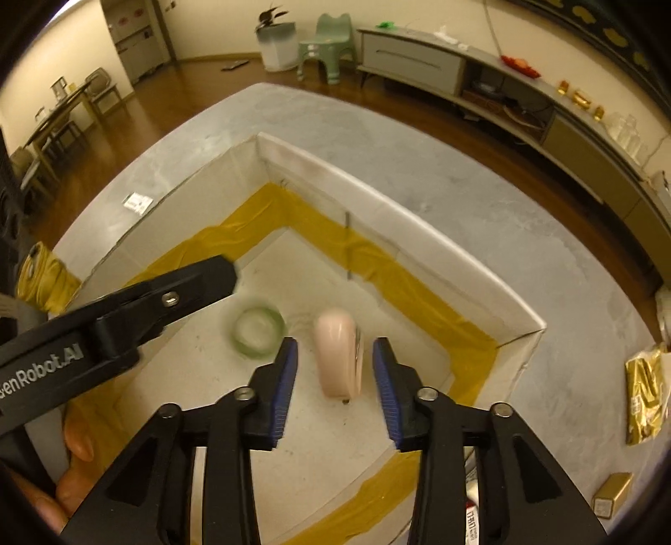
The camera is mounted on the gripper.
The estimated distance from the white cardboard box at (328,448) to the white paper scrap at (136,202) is 45 centimetres.
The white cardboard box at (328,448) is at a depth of 18 centimetres.
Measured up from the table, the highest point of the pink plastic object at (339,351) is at 6 centimetres.
